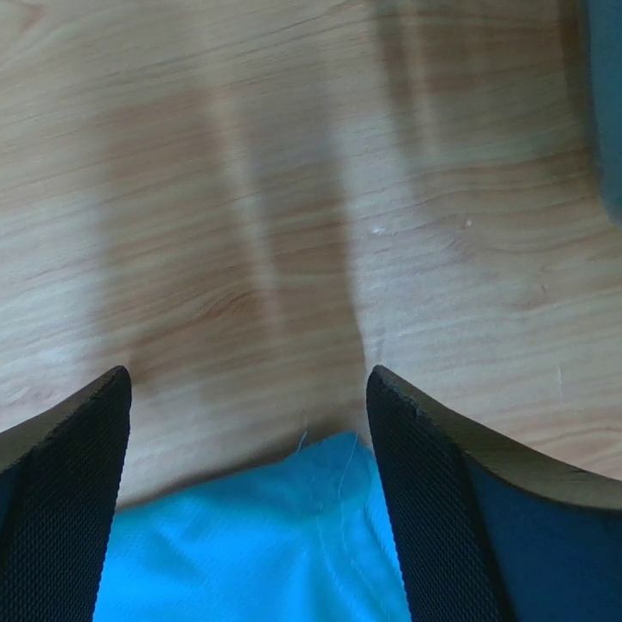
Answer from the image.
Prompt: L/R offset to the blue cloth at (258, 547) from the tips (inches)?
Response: right by 0.1

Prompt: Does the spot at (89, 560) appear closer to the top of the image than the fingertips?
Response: no

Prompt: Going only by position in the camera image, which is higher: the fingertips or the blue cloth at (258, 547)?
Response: the fingertips

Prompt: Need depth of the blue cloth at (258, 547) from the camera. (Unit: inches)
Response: 6.7

